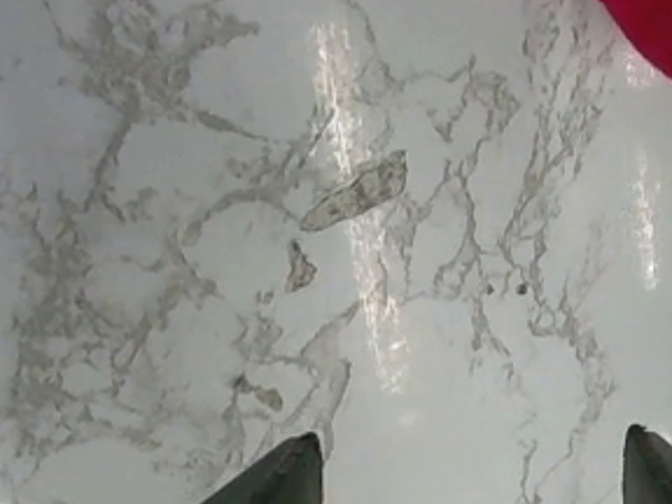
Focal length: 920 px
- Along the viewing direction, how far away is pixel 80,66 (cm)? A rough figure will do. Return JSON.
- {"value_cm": 18}
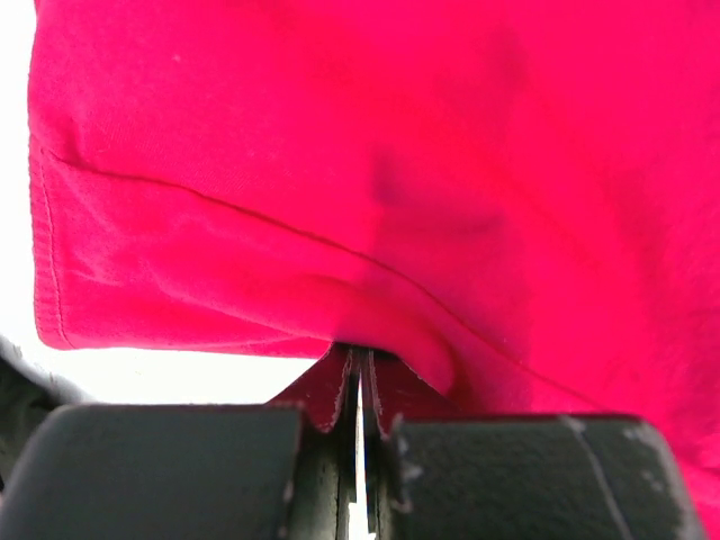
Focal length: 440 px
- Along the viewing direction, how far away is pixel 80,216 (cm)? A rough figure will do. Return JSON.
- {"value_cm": 14}
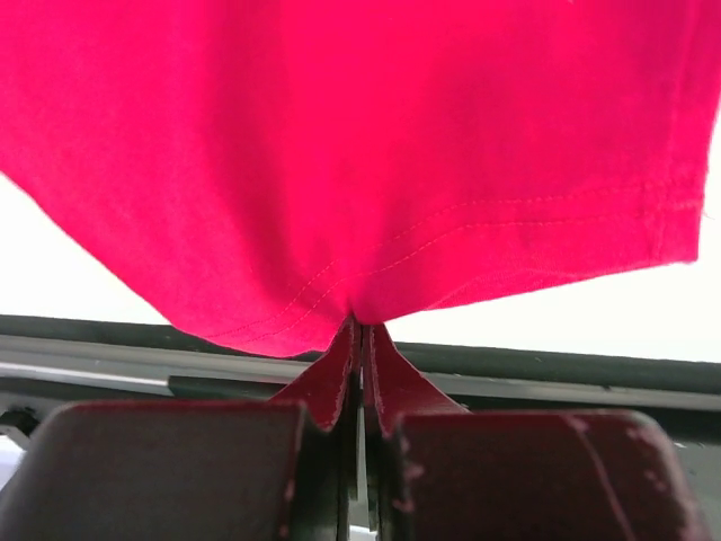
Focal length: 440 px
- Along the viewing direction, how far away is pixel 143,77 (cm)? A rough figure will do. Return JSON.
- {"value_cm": 11}
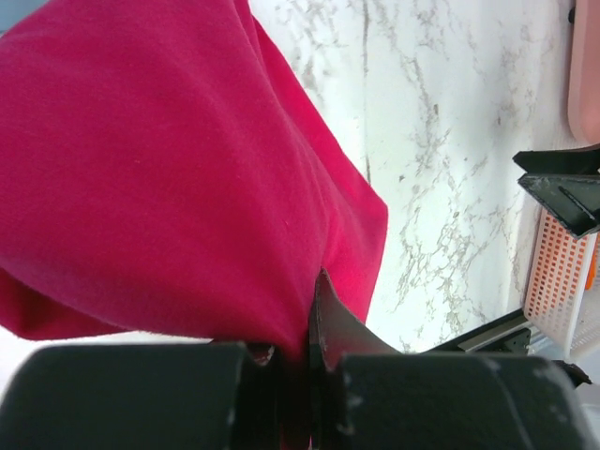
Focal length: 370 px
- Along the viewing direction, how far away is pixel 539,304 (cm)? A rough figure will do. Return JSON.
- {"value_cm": 66}
